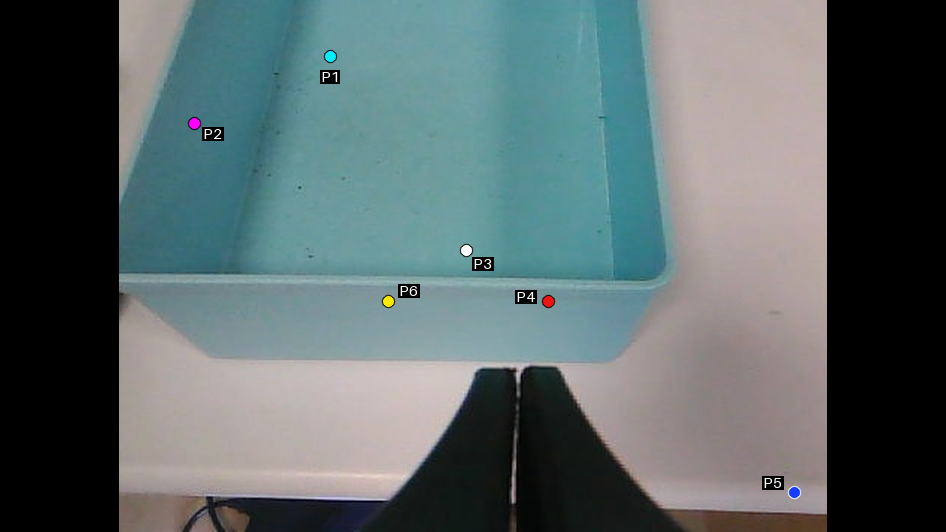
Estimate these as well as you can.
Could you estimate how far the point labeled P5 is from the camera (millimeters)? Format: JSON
{"result_mm": 352}
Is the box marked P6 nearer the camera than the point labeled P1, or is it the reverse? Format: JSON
{"result": "box marked P6"}
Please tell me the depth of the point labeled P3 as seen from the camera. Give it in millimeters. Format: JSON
{"result_mm": 414}
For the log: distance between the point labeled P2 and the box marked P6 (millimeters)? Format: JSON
{"result_mm": 152}
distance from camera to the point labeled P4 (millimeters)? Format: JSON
{"result_mm": 308}
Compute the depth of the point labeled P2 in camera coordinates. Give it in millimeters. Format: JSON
{"result_mm": 382}
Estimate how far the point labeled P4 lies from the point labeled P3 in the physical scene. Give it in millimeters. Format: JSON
{"result_mm": 115}
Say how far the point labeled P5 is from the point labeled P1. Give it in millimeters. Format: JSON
{"result_mm": 380}
